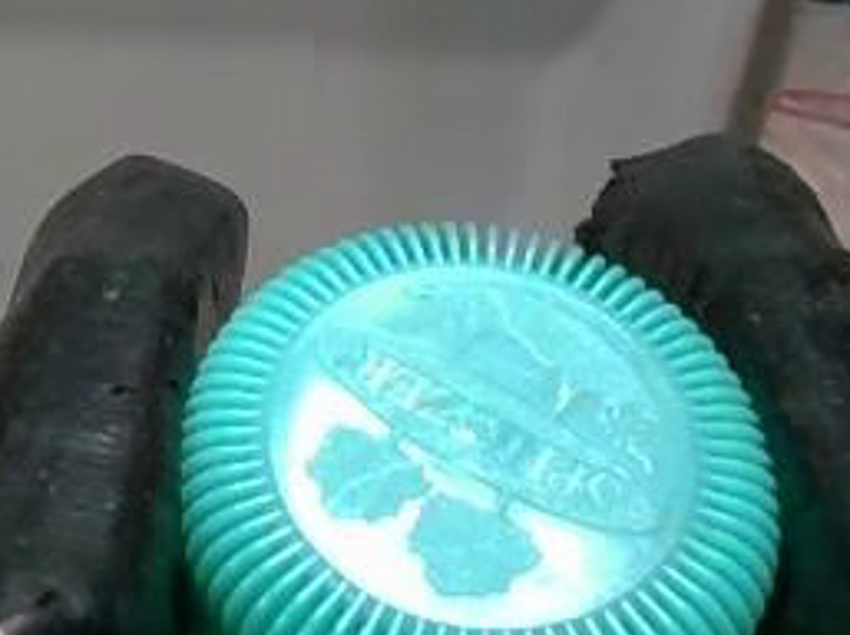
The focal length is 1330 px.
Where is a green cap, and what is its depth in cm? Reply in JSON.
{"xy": [481, 497], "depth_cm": 6.6}
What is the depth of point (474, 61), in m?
0.431
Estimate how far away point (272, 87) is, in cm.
43.9
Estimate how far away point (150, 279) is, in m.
0.076
